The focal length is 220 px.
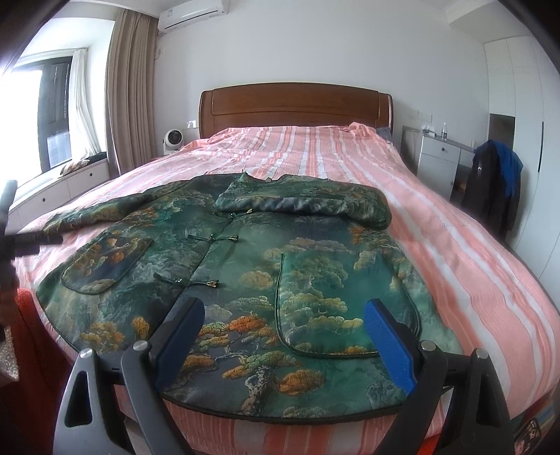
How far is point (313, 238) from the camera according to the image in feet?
1.018

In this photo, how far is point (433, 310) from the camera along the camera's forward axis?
0.180 meters

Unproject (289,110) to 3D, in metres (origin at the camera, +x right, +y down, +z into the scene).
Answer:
(0.049, -1.209, 1.654)

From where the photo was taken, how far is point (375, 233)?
0.340 m

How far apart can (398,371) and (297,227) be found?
28.5 cm

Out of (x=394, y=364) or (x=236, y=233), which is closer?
(x=394, y=364)

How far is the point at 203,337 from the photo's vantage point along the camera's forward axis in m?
0.169

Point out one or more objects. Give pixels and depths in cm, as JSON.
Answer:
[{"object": "bed", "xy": [437, 224], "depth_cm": 42.4}, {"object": "jacket", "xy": [244, 280], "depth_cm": 24.0}]

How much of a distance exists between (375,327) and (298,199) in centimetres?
31.8

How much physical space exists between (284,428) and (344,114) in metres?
2.011

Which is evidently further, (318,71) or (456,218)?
(318,71)

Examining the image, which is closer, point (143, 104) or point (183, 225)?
point (183, 225)

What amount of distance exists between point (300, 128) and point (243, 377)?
70.63 inches

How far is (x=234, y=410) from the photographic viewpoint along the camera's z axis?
11.3 cm

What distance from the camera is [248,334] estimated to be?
177 mm

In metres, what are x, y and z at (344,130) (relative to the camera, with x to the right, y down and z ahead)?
(0.512, -0.966, 1.576)

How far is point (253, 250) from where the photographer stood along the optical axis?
0.286 meters

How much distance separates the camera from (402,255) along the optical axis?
0.896ft
